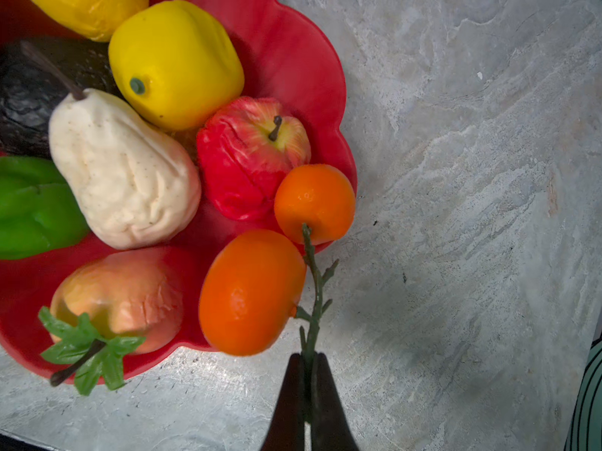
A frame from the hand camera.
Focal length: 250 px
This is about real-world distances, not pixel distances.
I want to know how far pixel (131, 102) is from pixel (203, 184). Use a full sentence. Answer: Pixel (203, 184) lies at a distance from pixel (131, 102) of about 5.3 centimeters.
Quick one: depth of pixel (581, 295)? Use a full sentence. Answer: Pixel (581, 295) has a depth from the camera of 32.1 centimeters.
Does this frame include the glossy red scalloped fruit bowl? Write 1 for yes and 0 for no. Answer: 1
